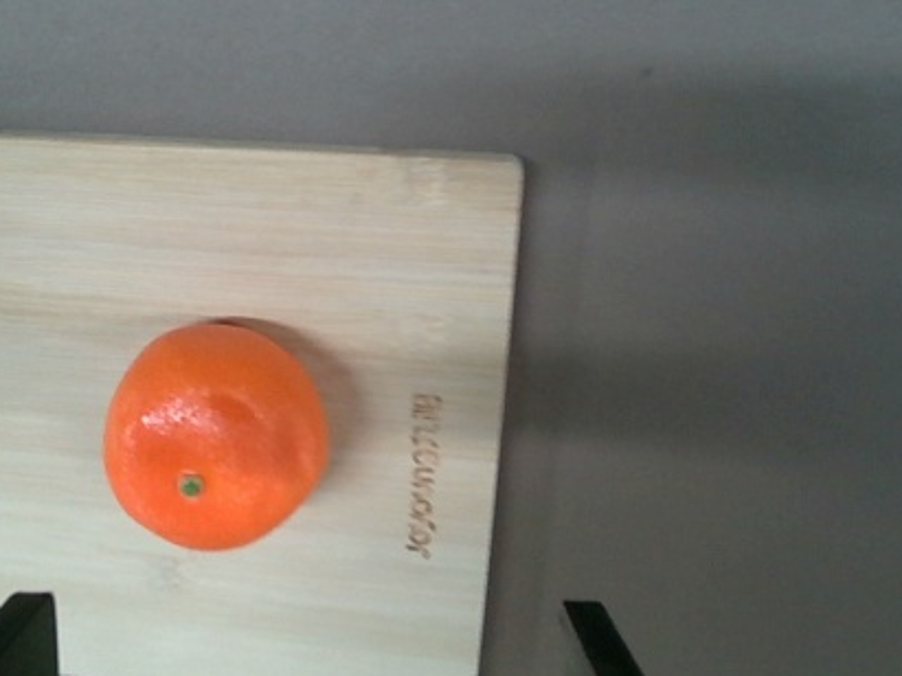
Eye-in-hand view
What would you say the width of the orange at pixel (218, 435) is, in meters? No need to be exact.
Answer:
Approx. 0.07 m.
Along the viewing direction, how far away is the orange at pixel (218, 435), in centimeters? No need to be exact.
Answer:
Approx. 26 cm.
